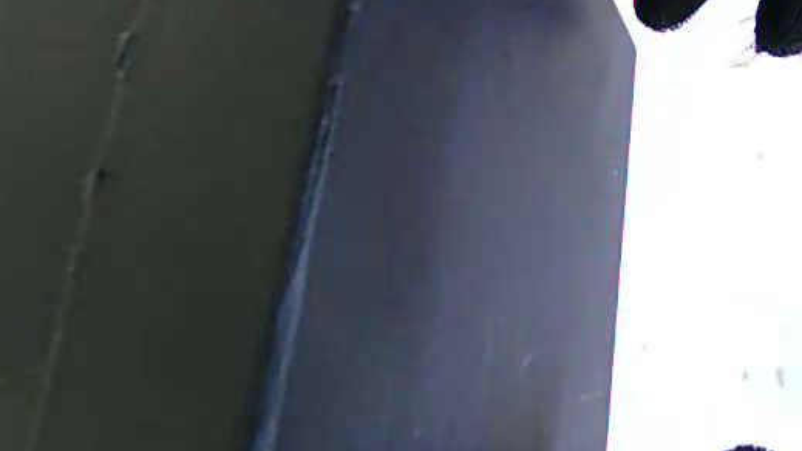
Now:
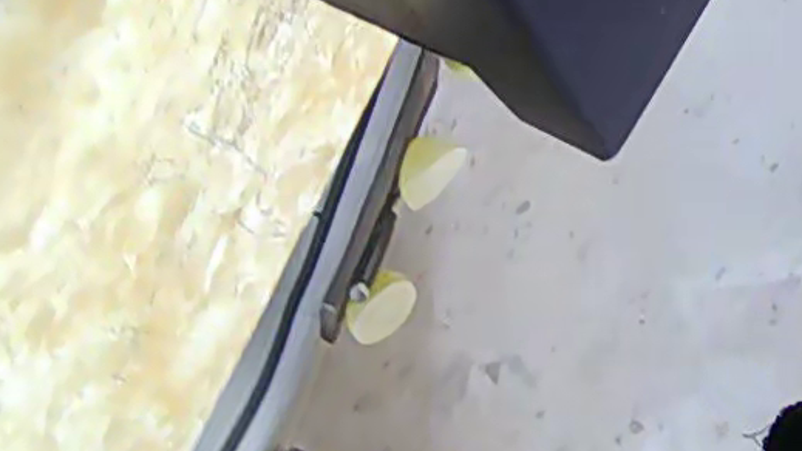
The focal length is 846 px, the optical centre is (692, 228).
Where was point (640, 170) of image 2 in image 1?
[618, 423]
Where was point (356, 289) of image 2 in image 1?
out of view
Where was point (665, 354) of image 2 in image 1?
out of view
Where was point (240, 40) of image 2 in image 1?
out of view
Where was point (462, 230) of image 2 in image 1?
out of view
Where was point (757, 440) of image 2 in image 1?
out of view
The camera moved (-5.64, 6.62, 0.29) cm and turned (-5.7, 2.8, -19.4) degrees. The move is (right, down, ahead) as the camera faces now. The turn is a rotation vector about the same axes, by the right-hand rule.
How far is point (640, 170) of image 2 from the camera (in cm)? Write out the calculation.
Match in image 1: (618, 423)
Lens distortion: small
Without the rotation = (618, 423) rotated by (5.7, -2.8, 19.4) degrees = (532, 297)
Parallax in y = 297 − 170 = 127 px
Pixels from centre = 297 − 228 = 69 px
Depth = (focal length × move down − pixels from centre × move ahead) / parallax = (846 × 6.62 − 69 × 0.29) / 127 = (5600.52 − 20.01) / 127 = 5580.51 / 127 = 43.9 cm
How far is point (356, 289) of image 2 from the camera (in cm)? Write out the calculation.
Match in image 1: out of view, so can't triangulate
Estimated depth ≈ 47.7 cm
